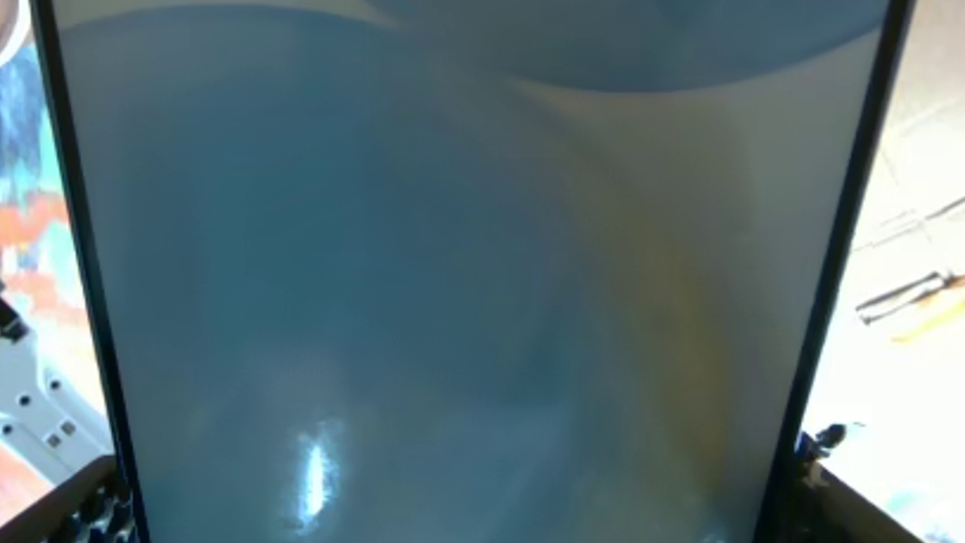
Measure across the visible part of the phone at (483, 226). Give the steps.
Real span ≈ 7.6 cm
Edges: (74, 226), (852, 226)
Apparent span = 852 − 74 = 778 px
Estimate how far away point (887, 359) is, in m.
1.01
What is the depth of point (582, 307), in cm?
7.8
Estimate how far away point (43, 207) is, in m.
1.12
